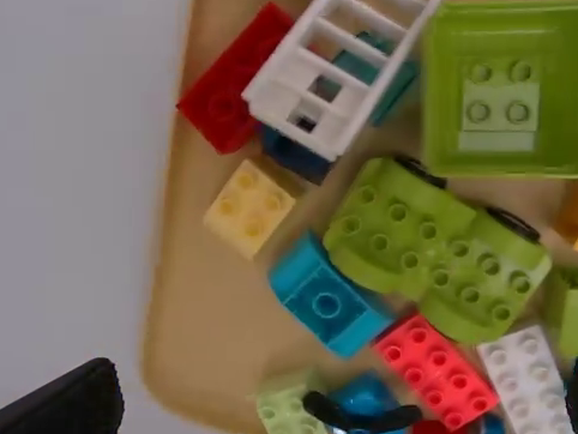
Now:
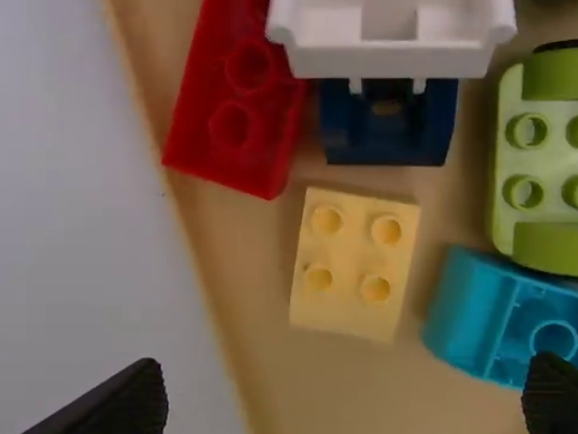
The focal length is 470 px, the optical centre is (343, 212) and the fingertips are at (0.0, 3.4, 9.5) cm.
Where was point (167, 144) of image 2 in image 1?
[183, 98]
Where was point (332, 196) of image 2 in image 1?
[255, 170]
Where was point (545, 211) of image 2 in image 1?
[352, 237]
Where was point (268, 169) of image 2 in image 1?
[228, 138]
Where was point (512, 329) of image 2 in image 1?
[310, 287]
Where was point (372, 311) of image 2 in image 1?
[246, 239]
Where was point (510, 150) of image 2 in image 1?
[355, 198]
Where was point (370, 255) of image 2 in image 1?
[258, 210]
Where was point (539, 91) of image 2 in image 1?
[379, 179]
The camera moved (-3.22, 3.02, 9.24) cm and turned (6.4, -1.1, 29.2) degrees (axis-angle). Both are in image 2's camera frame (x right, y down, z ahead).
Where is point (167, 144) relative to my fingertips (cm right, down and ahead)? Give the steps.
Match in image 1: (183, 98)
Lens distortion: small
With the camera's turn undone = (183, 98) rotated by (-6.4, 1.1, -29.2) degrees = (173, 239)
Disparity in y = 239 − 144 = 95 px
Pixels from centre = 239 − 212 = 27 px
Depth = (focal length × move down − pixels from centre × move ahead) / disparity = (470 × 3.02 − 27 × 9.24) / 95 = (1419.4 − 249.48) / 95 = 1169.92 / 95 = 12.3 cm
Right of the camera = (x − centre x) × depth / focal length = (167 − 343) × 12.3 / 470 = -4.6 cm
Down from the camera = (y − centre y) × depth / focal length = (144 − 212) × 12.3 / 470 = -1.8 cm
From the fingertips = (right, down, depth) − fingertips = (-4.6, -1.8, 12.3) − (0.0, 3.4, 9.5) = (-4.6, -5.2, 2.8) cm
Between the fingers? no
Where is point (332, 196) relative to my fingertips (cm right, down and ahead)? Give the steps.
Match in image 1: (255, 170)
Lens distortion: small
With the camera's turn undone = (255, 170) rotated by (-6.4, 1.1, -29.2) degrees = (268, 266)
Disparity in y = 266 − 196 = 70 px
Pixels from centre = 266 − 212 = 54 px
Depth = (focal length × move down − pixels from centre × move ahead) / disparity = (470 × 3.02 − 54 × 9.24) / 70 = (1419.4 − 498.96) / 70 = 920.44 / 70 = 13.1 cm
Right of the camera = (x − centre x) × depth / focal length = (332 − 343) × 13.1 / 470 = -0.3 cm
Down from the camera = (y − centre y) × depth / focal length = (196 − 212) × 13.1 / 470 = -0.4 cm
From the fingertips = (right, down, depth) − fingertips = (-0.3, -0.4, 13.1) − (0.0, 3.4, 9.5) = (-0.3, -3.8, 3.6) cm
Between the fingers? no
